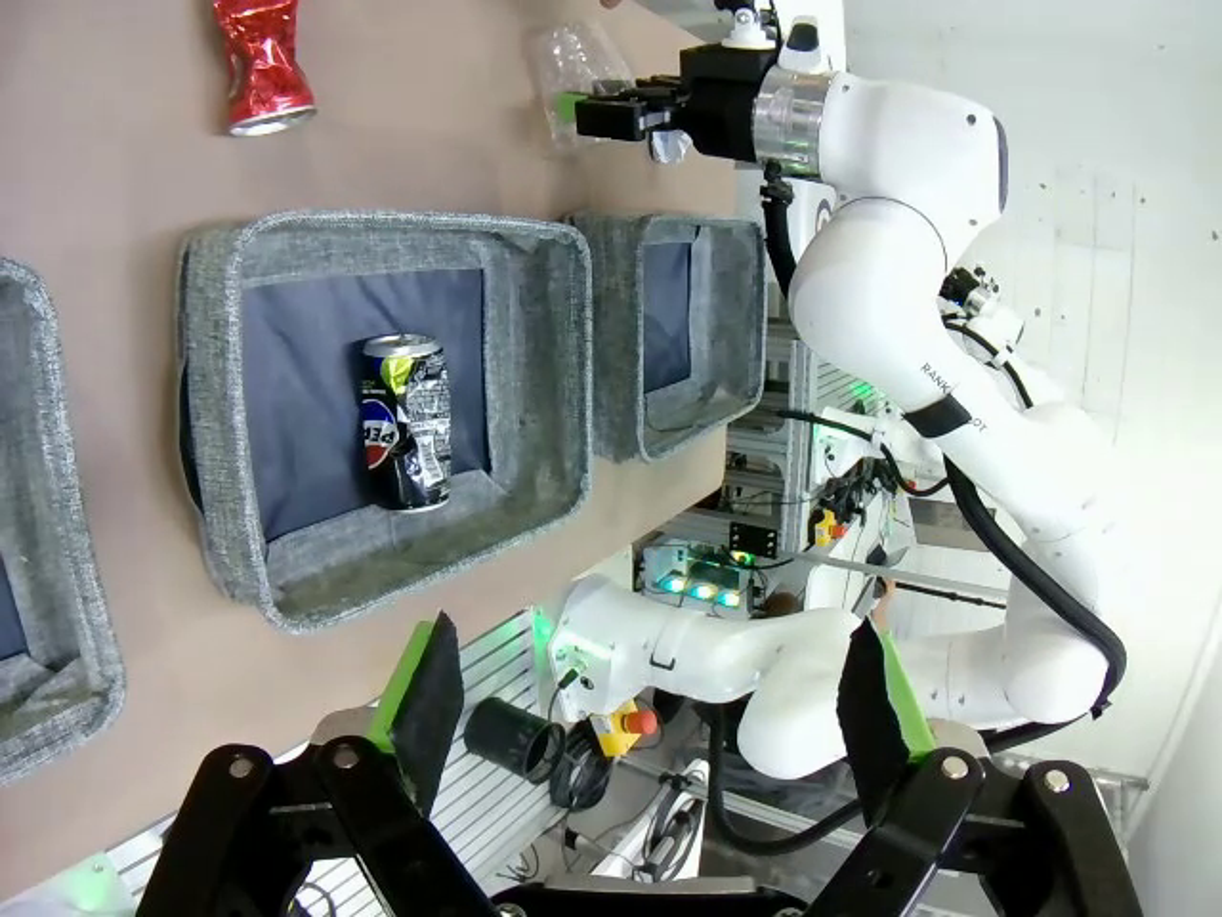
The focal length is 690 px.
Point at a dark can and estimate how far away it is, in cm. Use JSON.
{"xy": [405, 386], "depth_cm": 42.4}
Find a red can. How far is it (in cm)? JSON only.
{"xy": [270, 96], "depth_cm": 29.9}
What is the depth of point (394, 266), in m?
0.44
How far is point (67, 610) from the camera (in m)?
0.27
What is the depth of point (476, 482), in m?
0.54
